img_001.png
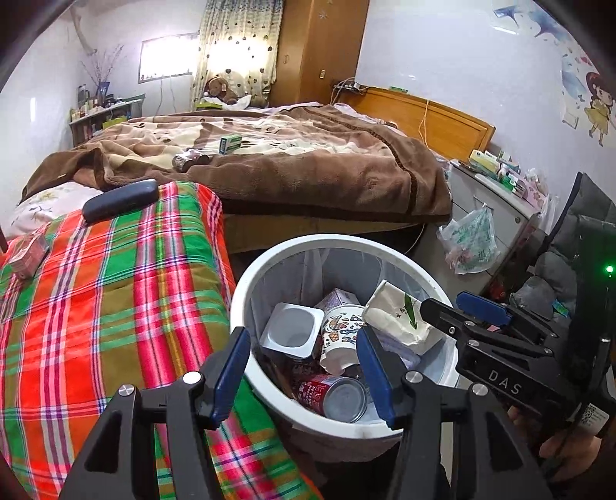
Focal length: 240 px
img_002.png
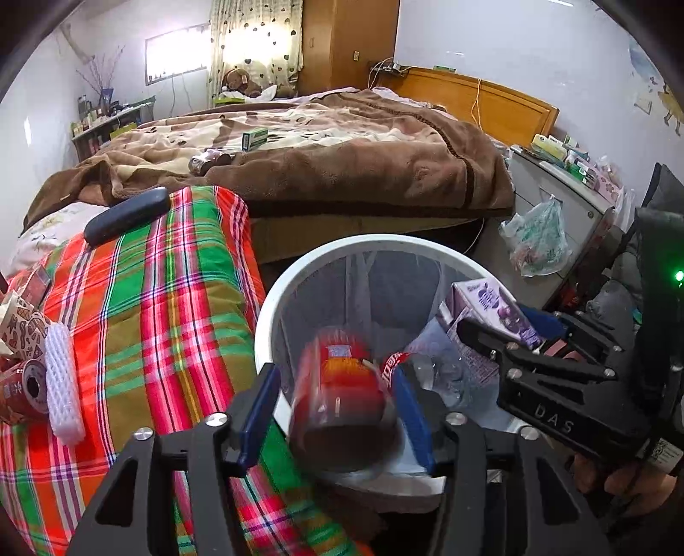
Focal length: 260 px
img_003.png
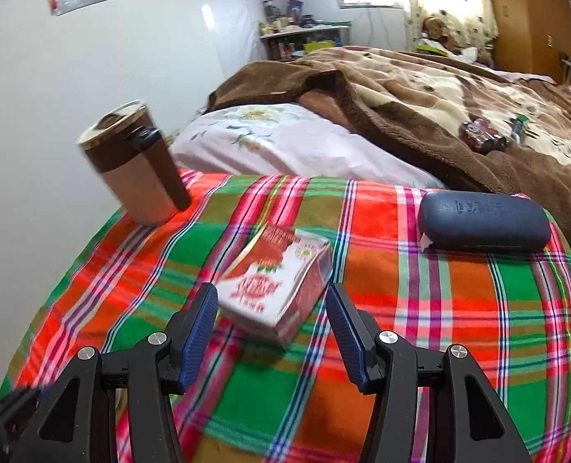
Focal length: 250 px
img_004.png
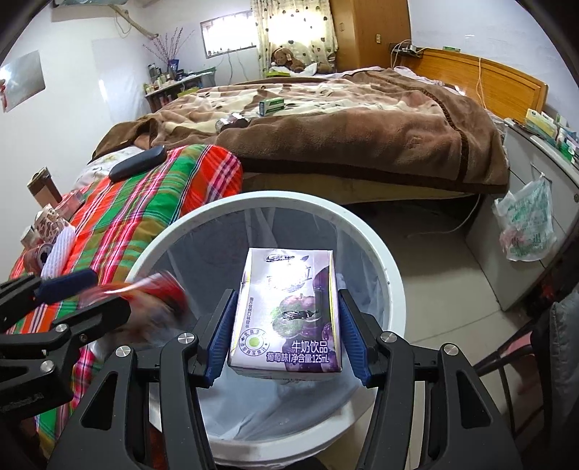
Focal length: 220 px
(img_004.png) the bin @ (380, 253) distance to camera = 15.9 cm.
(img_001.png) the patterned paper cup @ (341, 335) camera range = 24.8 cm.
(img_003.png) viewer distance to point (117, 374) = 5.7 cm.
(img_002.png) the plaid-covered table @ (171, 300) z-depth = 19.1 cm.
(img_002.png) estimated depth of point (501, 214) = 75.4 cm.
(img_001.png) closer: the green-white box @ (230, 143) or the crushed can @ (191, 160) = The crushed can.
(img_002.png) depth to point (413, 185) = 63.7 cm.
